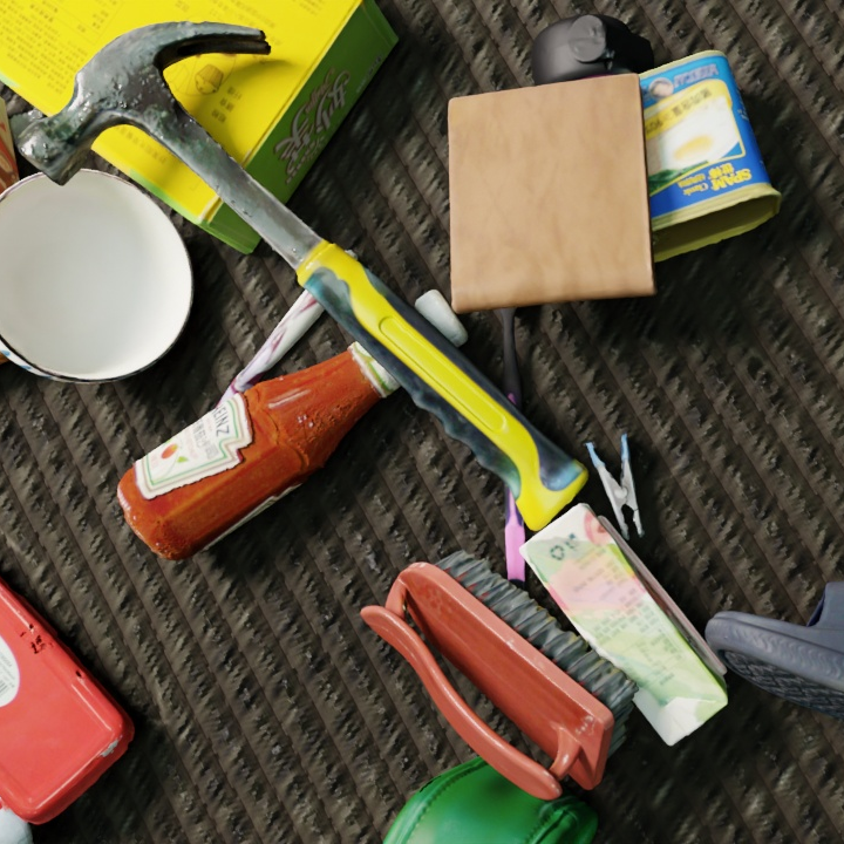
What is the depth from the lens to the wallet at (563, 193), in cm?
53.5
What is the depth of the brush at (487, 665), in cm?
53.8
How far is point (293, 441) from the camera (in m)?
0.559
